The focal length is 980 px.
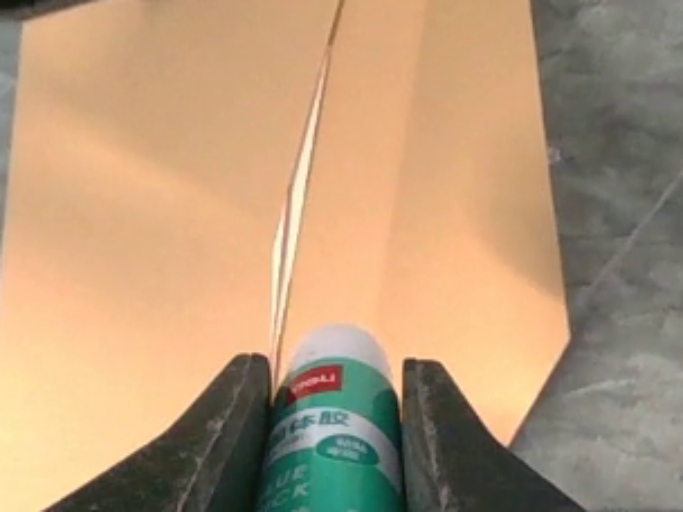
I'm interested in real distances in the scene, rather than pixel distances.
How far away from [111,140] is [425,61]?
8.9 centimetres

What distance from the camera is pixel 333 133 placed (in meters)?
0.244

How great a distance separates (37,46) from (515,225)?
0.454 feet

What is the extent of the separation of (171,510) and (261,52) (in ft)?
0.578

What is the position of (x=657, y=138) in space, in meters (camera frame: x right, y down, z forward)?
(0.072, -0.027, 0.220)

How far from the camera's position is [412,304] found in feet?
0.798

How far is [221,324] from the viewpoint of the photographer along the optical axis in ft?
0.855

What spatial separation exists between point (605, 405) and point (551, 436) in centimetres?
1.6

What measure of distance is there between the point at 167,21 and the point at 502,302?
11.2 centimetres

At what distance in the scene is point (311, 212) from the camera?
9.79 inches

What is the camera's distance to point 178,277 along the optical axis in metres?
0.263

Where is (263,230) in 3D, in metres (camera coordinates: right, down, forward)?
(-0.020, -0.007, 0.253)

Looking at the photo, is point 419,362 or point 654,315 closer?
point 419,362

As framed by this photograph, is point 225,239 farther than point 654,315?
Yes

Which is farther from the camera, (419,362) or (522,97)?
(522,97)

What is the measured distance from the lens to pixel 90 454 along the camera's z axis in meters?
0.279

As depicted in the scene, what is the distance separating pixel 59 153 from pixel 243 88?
0.190 ft

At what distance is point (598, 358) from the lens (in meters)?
0.231

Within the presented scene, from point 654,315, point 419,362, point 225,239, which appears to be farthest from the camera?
point 225,239

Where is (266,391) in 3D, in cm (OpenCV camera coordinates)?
(-1.0, 1.9, 13.5)

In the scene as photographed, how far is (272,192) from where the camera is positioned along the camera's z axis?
251 millimetres

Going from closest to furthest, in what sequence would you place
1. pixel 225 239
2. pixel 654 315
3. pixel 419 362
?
pixel 419 362
pixel 654 315
pixel 225 239

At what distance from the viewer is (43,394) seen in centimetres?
28.2
